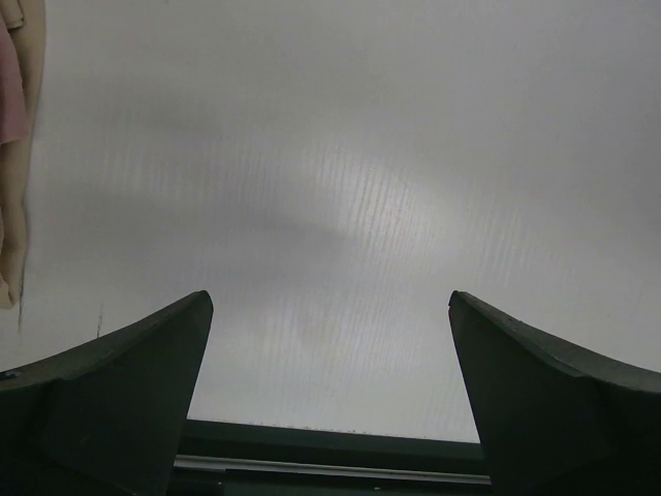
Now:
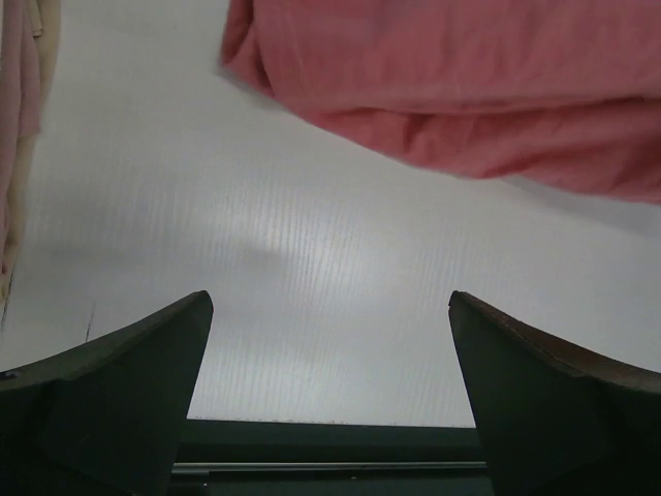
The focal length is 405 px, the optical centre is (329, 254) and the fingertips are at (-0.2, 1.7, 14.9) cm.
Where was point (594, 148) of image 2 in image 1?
out of view
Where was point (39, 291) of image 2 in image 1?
[50, 292]
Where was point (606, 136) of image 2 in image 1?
out of view
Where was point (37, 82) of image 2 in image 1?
[18, 80]
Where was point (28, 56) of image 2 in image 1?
[3, 53]
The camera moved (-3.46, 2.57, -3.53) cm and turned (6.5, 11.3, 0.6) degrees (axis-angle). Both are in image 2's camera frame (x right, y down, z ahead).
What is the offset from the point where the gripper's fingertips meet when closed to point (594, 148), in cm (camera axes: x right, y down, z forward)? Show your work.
Same point in image 1: out of view, so can't triangulate
Estimated depth ≈ 27.4 cm
Right of the camera ≈ 18.4 cm
Down from the camera ≈ -7.3 cm
Offset = (right, down, depth) - fingertips = (18.4, -7.3, 27.4) - (-0.2, 1.7, 14.9) = (18.6, -9.0, 12.5) cm
If I closed now, would that point be between the fingertips? no
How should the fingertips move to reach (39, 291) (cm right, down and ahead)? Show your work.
Same point in image 1: (50, 292)
Lens distortion: small
Corrected for the turn = (50, 292) rotated by (-6.5, -11.3, -0.6) degrees = (-95, 355)
Shift in x = -95 - 39 = -134 px
Pixels from centre = -95 - 329 = -424 px
Depth = (focal length * move right - pixels from centre * move ahead) / shift = (405 * (-3.46) - (-424) * (-3.53)) / (-134) = (-1401.3 - 1496.72) / (-134) = -2898.02 / (-134) = 21.6 cm
Right of the camera = (x - centre x) * depth / focal length = (39 - 329) * 21.6 / 405 = -15.5 cm
Down from the camera = (y - centre y) * depth / focal length = (291 - 254) * 21.6 / 405 = 2.0 cm
Offset = (right, down, depth) - fingertips = (-15.5, 2.0, 21.6) - (-0.2, 1.7, 14.9) = (-15.3, 0.3, 6.7) cm
If I closed now, would that point be between the fingertips? no
